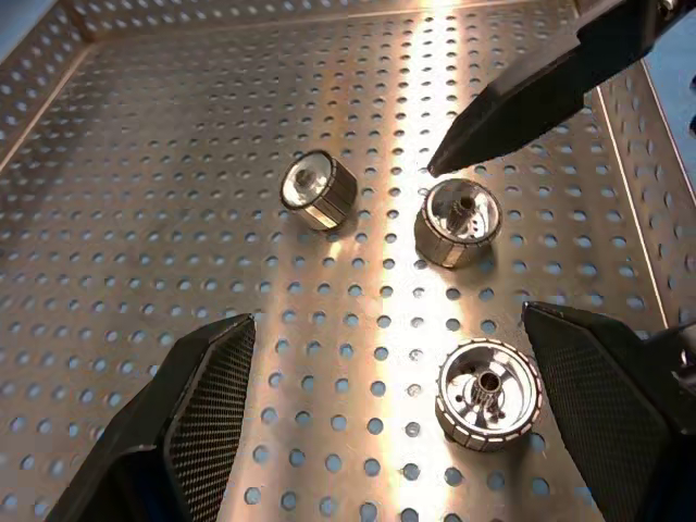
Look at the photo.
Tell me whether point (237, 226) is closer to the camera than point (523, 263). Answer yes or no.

no

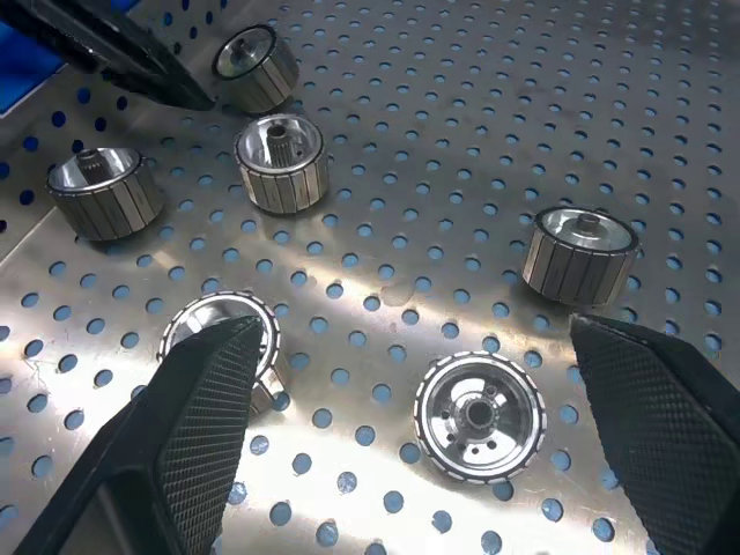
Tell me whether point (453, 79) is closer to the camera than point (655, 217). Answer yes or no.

no

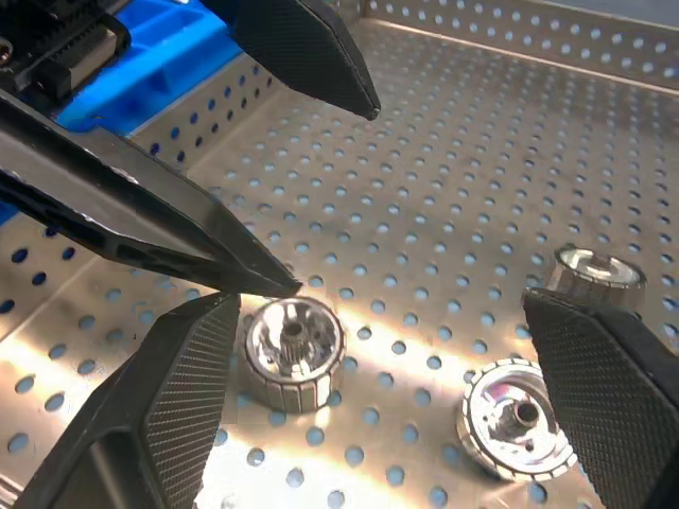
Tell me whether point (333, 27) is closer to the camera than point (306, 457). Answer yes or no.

yes

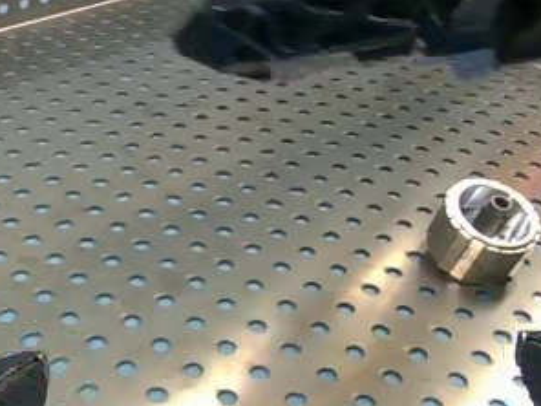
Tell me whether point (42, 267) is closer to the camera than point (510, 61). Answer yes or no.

no

